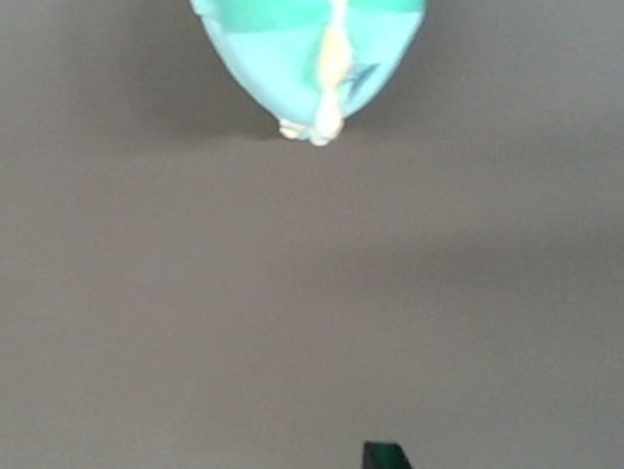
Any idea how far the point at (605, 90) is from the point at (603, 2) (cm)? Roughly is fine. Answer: About 6 cm
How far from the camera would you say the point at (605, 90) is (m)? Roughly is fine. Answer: About 0.56 m
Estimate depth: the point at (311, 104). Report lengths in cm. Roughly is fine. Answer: About 37 cm
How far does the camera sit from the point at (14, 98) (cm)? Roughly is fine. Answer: About 51 cm
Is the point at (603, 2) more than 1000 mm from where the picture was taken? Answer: No
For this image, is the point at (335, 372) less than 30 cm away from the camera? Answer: No
